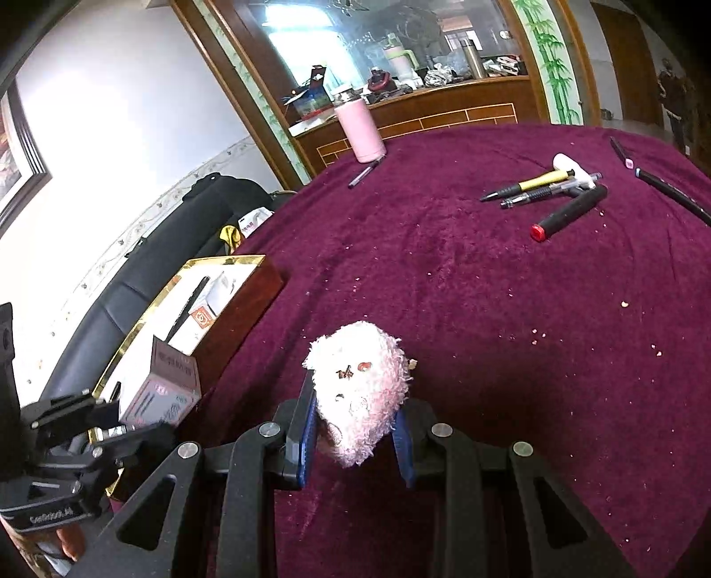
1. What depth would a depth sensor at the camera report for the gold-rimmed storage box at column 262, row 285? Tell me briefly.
About 0.279 metres from the camera.
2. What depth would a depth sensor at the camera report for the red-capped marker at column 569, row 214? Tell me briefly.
About 0.183 metres from the camera.
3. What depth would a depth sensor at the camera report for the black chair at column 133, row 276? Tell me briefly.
About 0.906 metres from the camera.
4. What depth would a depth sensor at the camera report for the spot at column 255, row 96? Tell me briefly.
About 1.203 metres from the camera.
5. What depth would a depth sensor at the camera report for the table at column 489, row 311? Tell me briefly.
About 0.171 metres from the camera.
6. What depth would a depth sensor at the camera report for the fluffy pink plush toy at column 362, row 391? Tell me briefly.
About 0.092 metres from the camera.
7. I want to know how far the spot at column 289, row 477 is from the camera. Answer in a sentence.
It's roughly 0.065 metres from the lens.
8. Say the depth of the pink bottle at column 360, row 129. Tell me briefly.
Estimated at 0.473 metres.
